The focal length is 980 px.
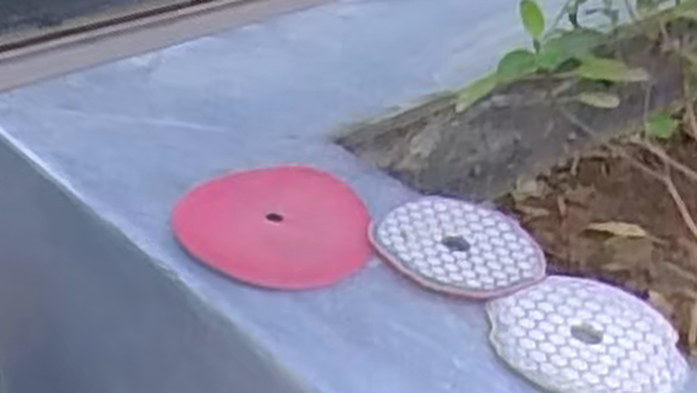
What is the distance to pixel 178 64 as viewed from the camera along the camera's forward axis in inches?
24.05

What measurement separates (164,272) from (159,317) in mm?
32

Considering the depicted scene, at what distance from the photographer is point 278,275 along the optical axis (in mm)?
447

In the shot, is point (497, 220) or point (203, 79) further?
point (203, 79)

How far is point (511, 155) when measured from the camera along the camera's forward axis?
72.0 centimetres

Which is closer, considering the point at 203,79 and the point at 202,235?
the point at 202,235

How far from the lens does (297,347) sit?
410 millimetres

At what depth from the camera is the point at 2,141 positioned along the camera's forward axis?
1.711 feet

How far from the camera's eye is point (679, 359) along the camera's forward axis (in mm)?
432

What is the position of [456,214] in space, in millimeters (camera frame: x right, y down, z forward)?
(55, 9, 506)

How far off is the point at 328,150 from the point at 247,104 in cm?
6.5

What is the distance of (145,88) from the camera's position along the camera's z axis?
584 millimetres

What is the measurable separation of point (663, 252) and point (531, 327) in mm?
269

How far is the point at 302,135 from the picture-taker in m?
0.568

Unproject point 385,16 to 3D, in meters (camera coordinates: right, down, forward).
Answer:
(0.026, -0.130, 0.720)

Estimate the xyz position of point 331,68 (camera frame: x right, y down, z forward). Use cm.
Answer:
(-1.1, -8.3, 64.6)

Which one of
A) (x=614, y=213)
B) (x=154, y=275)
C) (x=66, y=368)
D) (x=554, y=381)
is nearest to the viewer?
(x=554, y=381)

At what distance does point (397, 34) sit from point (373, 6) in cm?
5.1

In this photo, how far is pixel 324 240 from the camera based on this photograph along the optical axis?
470 millimetres

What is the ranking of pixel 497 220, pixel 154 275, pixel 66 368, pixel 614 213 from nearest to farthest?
pixel 154 275 → pixel 497 220 → pixel 66 368 → pixel 614 213

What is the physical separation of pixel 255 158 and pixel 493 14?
27.6 cm

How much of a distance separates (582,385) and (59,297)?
0.289m

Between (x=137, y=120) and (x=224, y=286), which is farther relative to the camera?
(x=137, y=120)
